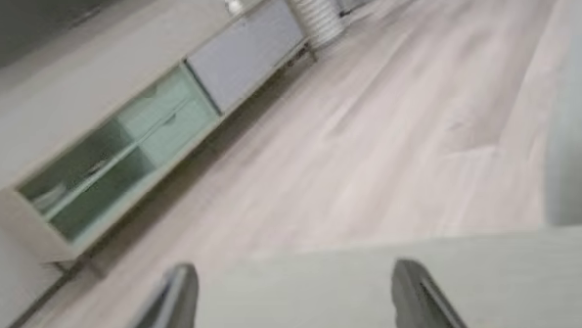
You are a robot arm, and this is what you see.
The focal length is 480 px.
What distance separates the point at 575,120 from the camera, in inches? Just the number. 19.1
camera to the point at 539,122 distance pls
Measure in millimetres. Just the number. 1165
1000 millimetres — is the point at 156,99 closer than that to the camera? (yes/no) No.
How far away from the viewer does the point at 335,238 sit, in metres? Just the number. 1.215
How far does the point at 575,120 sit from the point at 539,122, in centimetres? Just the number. 74.9
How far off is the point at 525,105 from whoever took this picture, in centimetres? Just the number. 126.4
